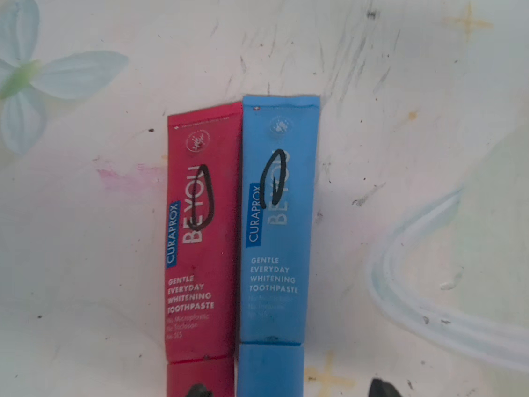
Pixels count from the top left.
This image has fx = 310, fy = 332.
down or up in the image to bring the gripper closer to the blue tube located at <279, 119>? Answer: Up.
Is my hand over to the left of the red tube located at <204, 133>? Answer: No.
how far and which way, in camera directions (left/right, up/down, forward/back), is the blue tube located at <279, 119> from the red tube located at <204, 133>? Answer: Right by 43 mm, up by 6 mm, back by 6 mm.
